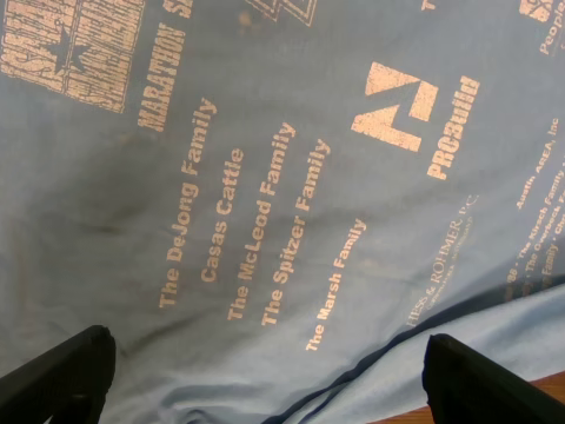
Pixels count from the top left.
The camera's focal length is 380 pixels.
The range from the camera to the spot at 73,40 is 17.0 cm.
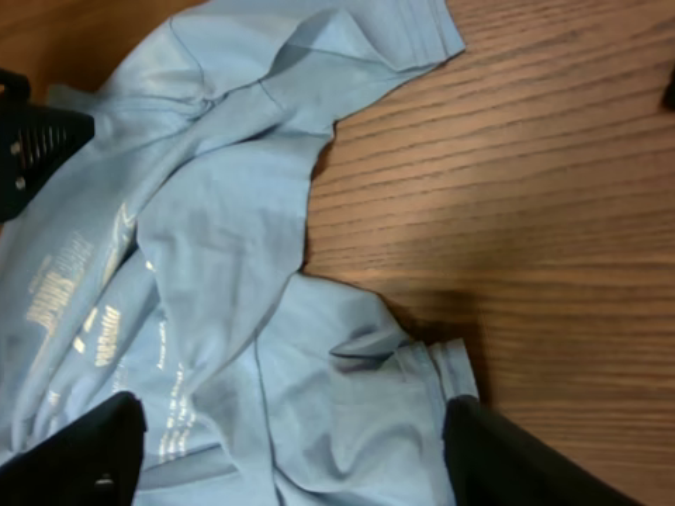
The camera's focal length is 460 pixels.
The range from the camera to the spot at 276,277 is 29.8 cm.
